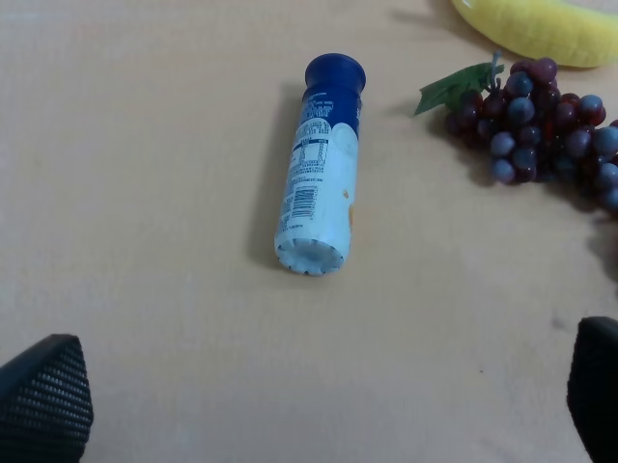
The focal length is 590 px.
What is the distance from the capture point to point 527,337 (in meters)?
0.388

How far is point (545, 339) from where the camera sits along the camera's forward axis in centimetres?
38.8

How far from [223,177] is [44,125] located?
0.149 meters

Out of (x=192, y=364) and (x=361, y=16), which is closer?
(x=192, y=364)

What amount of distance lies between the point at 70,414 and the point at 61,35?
49.0cm

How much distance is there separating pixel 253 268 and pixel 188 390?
0.300ft

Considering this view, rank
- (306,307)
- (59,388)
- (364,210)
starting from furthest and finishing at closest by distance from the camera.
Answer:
(364,210) > (306,307) > (59,388)

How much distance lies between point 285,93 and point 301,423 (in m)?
0.274

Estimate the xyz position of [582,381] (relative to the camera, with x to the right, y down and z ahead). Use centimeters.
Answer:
(5.3, 2.9, 11.5)

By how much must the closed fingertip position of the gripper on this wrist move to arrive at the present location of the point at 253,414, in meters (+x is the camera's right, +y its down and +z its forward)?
(-0.038, 0.081, 0.233)

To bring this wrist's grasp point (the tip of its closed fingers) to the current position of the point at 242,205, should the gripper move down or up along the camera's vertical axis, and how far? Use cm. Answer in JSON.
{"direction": "up", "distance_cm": 4.8}

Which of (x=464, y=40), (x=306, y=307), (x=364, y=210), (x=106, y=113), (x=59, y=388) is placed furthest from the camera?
(x=464, y=40)

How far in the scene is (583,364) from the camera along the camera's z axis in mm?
115

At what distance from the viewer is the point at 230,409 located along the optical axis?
0.354m

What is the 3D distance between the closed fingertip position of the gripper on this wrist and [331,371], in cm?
25.6

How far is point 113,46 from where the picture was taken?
0.516 meters

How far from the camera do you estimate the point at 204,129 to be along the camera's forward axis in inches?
18.54

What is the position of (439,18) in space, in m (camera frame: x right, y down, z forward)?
(0.120, -0.201, 0.557)

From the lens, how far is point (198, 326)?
0.381 metres

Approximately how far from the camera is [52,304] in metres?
0.385

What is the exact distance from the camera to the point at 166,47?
51.8 cm

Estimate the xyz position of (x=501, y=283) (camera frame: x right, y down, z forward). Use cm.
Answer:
(13.1, 3.5, 40.9)

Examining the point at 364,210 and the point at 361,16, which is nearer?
the point at 364,210

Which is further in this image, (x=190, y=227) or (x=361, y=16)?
(x=361, y=16)

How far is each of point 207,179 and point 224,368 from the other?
14.9cm

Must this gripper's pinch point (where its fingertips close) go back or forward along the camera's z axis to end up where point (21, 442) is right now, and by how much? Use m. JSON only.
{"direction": "back", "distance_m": 0.025}

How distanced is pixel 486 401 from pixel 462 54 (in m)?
0.314
